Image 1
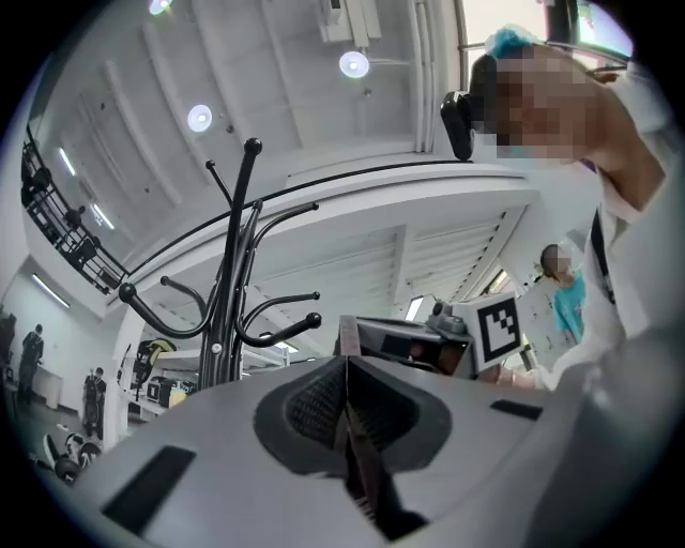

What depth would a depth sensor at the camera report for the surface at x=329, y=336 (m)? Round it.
Approx. 3.9 meters
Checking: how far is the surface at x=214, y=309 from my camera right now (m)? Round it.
Approx. 0.2 meters
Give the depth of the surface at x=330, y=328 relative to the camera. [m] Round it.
Approx. 3.6 meters
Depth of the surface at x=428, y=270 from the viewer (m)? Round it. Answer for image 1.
Approx. 2.6 meters
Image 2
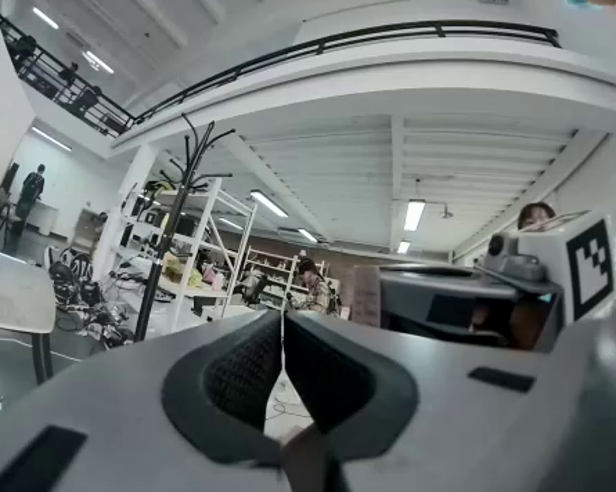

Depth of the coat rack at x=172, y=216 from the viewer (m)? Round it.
Approx. 0.9 meters
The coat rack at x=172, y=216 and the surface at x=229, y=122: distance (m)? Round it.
Approx. 1.5 meters
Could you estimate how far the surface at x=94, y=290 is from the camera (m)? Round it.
Approx. 2.0 meters
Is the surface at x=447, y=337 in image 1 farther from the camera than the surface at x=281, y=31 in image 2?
No
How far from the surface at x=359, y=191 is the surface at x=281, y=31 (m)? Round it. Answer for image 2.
Approx. 3.2 meters
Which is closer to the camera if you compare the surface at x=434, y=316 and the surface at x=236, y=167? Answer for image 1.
The surface at x=434, y=316
